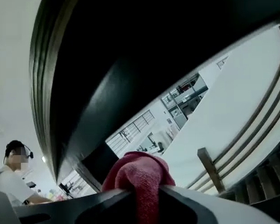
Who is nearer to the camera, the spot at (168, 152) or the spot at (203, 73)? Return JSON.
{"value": "spot at (168, 152)"}
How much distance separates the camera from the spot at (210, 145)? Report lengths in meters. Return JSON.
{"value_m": 1.48}
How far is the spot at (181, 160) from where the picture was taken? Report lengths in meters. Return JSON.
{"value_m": 1.86}
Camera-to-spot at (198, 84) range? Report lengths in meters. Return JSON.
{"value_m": 6.69}
